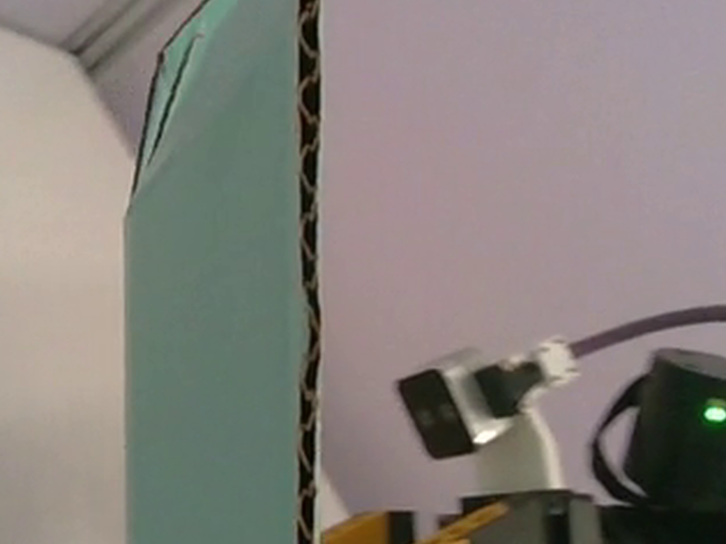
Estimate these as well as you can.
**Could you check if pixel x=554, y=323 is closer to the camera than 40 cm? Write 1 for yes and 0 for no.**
0

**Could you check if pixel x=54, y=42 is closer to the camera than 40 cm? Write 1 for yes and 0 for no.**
0

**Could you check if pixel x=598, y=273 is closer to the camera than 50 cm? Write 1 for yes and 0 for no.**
0

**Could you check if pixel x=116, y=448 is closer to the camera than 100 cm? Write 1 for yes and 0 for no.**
1

